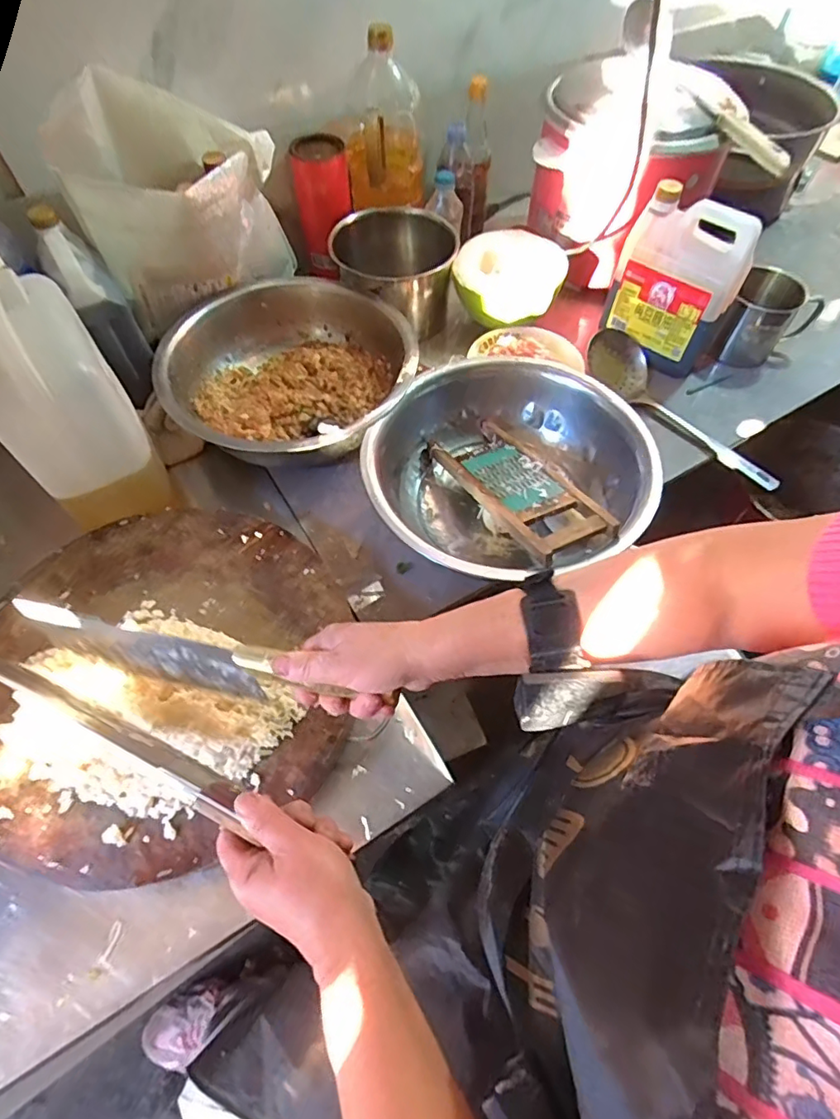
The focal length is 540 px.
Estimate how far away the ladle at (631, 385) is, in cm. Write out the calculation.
Edges: (589, 342), (780, 483)
Real size ~ 34.3 cm
Size in pixels = sqrt((780 - 589)**2 + (483 - 342)**2) = 237 px
Depth = focal length * real size / size in pixels = 540 * 34.3 / 237 = 78.2 cm
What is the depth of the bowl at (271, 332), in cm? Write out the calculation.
Edges: (151, 368), (418, 368)
Real size ~ 37.6 cm
Size in pixels = 418 - 151 = 267 px
Depth = focal length * real size / size in pixels = 540 * 37.6 / 267 = 76.0 cm
